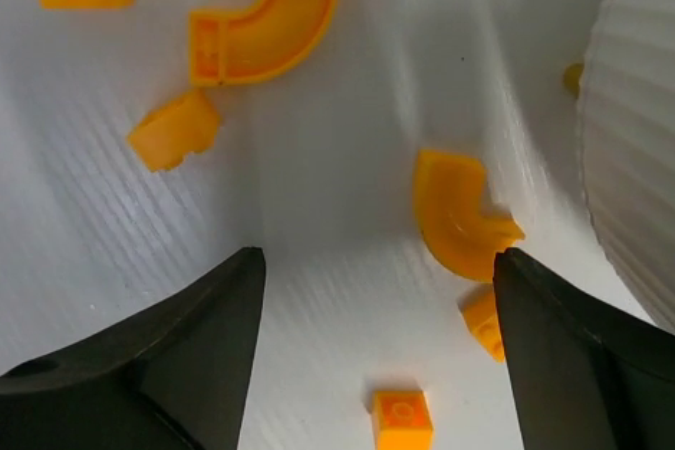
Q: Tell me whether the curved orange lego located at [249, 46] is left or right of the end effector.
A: Left
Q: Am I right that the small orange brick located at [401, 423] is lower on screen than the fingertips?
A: Yes
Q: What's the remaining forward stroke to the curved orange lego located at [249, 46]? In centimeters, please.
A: 2.4 centimeters
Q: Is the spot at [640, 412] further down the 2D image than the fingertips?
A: Yes
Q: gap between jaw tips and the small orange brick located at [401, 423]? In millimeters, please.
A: 52 millimeters
